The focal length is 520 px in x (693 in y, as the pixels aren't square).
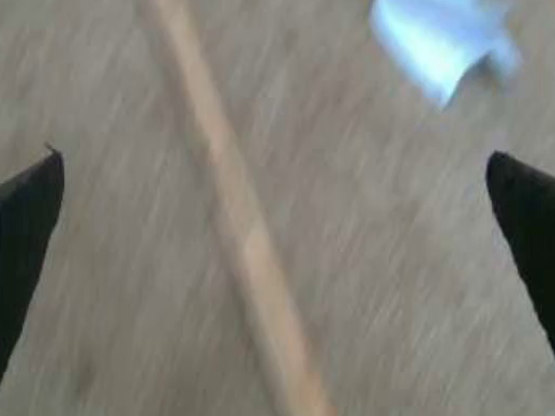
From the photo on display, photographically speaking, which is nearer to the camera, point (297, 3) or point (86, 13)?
point (86, 13)

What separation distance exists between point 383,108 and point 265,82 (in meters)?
0.105

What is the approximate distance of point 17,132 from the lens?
0.990 ft

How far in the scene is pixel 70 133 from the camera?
0.315 metres

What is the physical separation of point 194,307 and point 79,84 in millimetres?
135

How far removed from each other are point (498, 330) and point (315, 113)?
178mm

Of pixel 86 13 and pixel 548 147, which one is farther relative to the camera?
pixel 548 147

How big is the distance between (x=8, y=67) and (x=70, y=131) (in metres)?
0.052

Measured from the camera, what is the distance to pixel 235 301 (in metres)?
0.316

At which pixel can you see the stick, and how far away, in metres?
(235, 218), 0.333 metres

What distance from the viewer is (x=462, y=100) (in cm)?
48.4

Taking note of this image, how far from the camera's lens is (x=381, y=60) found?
1.520 ft

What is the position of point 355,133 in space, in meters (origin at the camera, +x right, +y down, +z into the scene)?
(0.060, -0.044, 0.413)

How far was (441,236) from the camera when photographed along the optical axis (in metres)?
0.407

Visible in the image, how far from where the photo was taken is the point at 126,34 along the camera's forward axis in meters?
0.363

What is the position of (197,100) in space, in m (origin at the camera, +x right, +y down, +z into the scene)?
(-0.057, -0.058, 0.365)

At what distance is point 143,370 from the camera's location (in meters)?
0.279
